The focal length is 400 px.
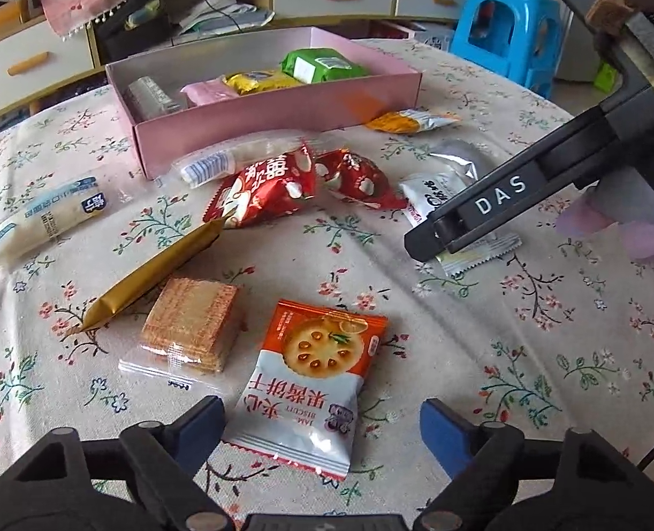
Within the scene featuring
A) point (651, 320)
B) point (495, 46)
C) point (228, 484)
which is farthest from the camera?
point (495, 46)

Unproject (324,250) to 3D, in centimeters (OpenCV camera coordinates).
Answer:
(-0.2, -0.8, 21.3)

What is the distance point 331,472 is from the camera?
0.129 m

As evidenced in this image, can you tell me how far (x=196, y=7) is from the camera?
0.949 meters

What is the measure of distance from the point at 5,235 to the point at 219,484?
20.6 centimetres

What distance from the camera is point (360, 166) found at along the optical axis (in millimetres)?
225

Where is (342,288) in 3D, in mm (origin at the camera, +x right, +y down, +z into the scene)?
(8, 11, 196)

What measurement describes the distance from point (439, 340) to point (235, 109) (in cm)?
20.1

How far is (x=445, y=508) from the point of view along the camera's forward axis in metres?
0.059

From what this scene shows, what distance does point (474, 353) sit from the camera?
0.173m

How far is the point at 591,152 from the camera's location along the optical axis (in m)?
0.114

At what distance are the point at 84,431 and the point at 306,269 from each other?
133 millimetres

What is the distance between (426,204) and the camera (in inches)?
8.71

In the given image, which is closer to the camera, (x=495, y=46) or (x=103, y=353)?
(x=103, y=353)

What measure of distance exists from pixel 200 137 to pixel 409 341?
0.193 m

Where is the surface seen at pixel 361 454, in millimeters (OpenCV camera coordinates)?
(13, 72, 140)

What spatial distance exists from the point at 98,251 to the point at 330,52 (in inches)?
10.75

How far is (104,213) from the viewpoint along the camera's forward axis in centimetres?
23.1

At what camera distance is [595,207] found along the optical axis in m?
0.147

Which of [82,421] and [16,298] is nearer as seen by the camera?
[82,421]

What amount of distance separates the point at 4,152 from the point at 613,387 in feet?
1.773

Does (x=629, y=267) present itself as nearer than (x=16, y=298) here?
No

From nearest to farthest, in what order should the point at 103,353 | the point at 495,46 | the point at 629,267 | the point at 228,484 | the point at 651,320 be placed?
1. the point at 228,484
2. the point at 103,353
3. the point at 651,320
4. the point at 629,267
5. the point at 495,46
